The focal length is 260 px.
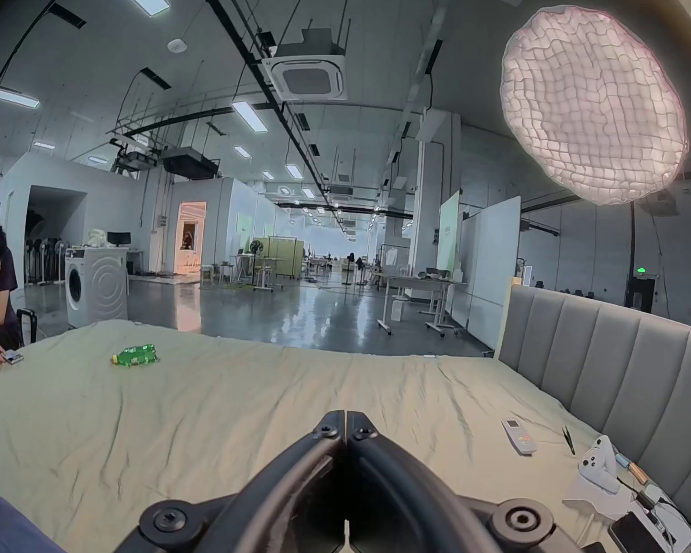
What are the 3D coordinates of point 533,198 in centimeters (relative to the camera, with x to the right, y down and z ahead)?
(604.2, -269.0, 665.9)

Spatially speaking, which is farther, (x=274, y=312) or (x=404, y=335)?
(x=274, y=312)

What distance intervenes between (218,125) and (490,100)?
22.739ft

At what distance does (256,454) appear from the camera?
0.379m

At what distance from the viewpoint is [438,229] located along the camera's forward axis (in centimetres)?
578.3

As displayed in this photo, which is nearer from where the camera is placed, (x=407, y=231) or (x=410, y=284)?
(x=410, y=284)

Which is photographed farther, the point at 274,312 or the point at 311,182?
the point at 311,182

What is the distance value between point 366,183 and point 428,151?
2.694m

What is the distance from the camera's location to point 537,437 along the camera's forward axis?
0.425 meters

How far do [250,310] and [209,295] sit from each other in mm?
1485

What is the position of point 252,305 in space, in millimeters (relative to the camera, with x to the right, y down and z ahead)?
(-1524, 459, 4003)

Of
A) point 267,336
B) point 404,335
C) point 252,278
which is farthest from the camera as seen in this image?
point 252,278

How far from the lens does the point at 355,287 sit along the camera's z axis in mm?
6969

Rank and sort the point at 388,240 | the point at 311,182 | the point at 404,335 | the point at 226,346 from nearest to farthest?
the point at 226,346, the point at 404,335, the point at 388,240, the point at 311,182

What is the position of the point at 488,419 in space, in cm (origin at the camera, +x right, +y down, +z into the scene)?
(37.8, 36.5, 53.3)

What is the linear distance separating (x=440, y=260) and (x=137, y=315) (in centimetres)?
471.8

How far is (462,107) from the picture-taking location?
4.901 m

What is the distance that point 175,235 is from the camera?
6450 mm

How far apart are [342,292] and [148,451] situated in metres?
5.863

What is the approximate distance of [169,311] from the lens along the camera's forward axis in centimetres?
310.6

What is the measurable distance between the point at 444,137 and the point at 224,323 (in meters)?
6.364

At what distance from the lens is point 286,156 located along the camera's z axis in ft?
23.573

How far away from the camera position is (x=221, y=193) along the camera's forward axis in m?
6.546
